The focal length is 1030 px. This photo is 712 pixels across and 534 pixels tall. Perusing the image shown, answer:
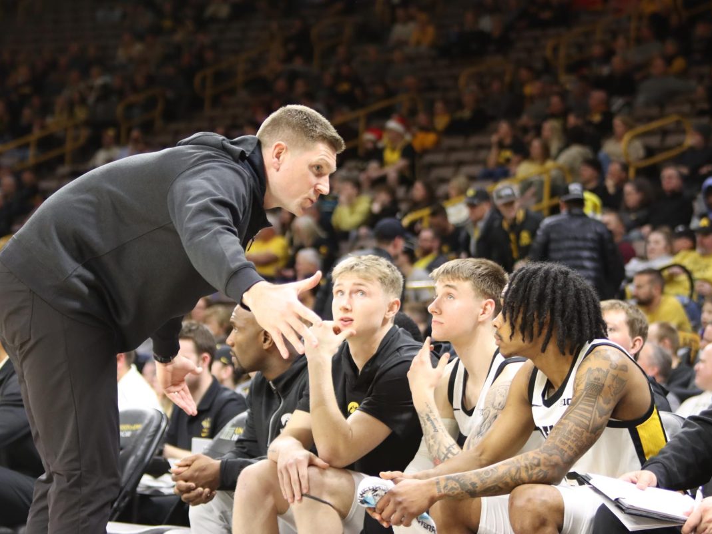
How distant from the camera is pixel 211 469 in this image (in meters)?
4.30

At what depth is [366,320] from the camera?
4.21m

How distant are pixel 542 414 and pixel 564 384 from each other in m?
0.13

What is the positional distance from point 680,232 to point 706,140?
97.3 inches

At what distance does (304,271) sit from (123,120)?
8.08m

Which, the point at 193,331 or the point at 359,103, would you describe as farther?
the point at 359,103

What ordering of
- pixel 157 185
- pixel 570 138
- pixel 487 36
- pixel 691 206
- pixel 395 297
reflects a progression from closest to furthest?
1. pixel 157 185
2. pixel 395 297
3. pixel 691 206
4. pixel 570 138
5. pixel 487 36

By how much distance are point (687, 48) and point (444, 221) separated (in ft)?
16.3

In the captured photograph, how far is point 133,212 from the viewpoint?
305 cm

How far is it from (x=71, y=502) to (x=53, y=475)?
122mm

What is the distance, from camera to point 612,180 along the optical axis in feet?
34.0

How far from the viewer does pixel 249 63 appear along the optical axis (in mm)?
17627

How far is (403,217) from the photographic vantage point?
11.2 metres

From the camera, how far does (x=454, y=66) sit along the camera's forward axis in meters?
15.2

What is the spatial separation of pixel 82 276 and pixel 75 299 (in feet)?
0.24

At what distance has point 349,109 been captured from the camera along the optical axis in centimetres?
1502

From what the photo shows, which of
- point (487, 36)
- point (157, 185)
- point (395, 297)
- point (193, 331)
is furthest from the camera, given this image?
point (487, 36)

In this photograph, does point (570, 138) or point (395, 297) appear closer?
point (395, 297)

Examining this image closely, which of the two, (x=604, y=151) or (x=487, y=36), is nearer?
(x=604, y=151)

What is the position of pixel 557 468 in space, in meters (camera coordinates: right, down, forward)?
(0.63, 0.63, 3.23)

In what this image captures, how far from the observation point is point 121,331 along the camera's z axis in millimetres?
3192

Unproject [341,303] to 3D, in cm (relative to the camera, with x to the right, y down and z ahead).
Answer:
(-6, 15, 426)

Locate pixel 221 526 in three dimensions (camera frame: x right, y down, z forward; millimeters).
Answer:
(-605, 1167, 4626)
